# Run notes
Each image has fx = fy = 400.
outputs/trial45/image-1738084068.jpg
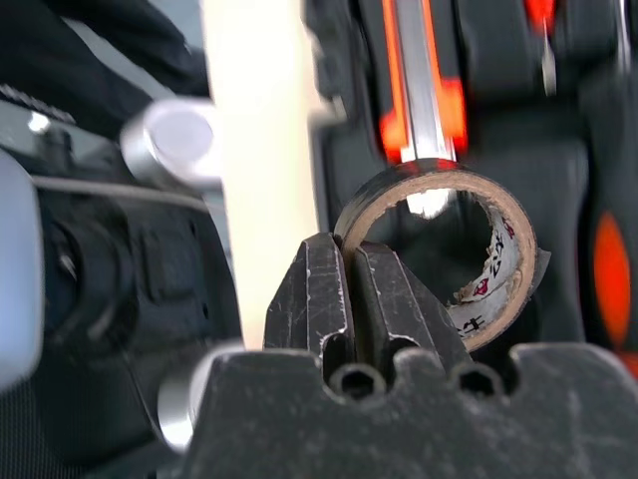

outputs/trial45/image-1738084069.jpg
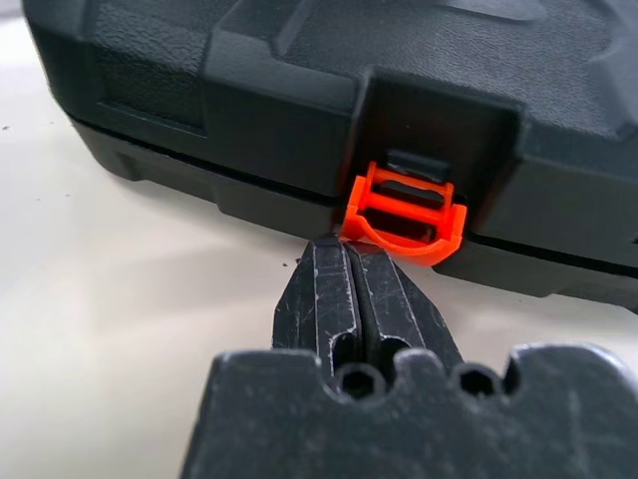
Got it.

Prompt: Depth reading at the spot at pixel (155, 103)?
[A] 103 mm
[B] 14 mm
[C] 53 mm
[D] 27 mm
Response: A

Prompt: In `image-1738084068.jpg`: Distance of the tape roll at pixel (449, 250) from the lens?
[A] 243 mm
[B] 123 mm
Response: B

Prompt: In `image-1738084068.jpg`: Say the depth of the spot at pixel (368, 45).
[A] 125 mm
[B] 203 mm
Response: A

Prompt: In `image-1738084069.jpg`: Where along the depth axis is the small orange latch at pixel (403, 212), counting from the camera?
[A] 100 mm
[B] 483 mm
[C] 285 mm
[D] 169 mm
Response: A

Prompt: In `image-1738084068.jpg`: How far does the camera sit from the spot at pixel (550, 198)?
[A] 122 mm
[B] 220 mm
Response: A

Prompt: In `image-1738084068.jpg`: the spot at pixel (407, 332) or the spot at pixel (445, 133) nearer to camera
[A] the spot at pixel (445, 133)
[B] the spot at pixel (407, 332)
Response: B

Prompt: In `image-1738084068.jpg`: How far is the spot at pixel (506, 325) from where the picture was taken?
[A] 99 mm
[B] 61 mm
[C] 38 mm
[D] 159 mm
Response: A

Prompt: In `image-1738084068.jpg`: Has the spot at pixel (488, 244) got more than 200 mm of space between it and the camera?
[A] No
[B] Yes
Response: A

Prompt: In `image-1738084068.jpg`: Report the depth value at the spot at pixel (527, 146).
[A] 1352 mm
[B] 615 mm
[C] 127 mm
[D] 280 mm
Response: C

